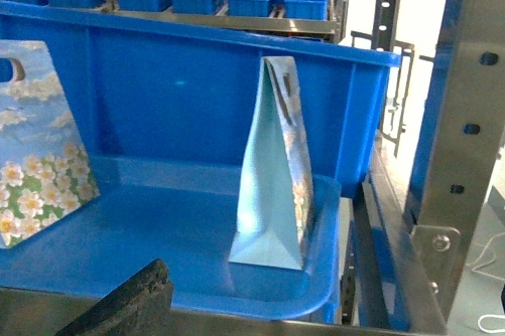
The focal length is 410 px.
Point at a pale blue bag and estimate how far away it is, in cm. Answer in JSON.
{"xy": [273, 175], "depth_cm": 29.6}
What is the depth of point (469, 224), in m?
0.321
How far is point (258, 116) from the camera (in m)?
0.276
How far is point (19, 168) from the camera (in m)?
0.319
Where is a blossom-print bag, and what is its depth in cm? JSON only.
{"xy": [20, 148], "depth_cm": 32.3}
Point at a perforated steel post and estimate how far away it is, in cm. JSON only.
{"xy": [474, 84], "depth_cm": 27.2}
